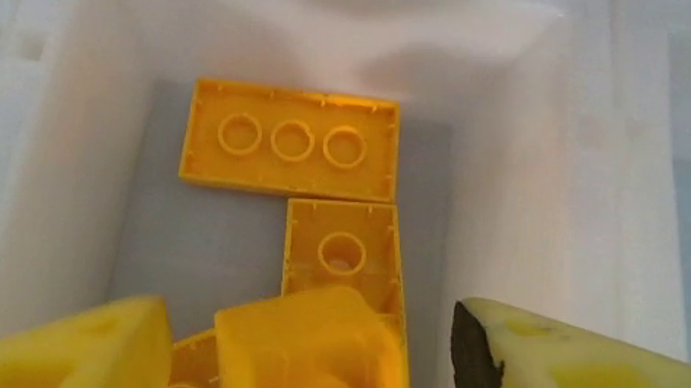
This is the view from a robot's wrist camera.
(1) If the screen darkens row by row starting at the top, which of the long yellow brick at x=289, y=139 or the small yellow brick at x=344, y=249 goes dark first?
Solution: the long yellow brick
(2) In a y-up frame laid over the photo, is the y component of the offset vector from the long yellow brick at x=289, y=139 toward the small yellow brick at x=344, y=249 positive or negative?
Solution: negative
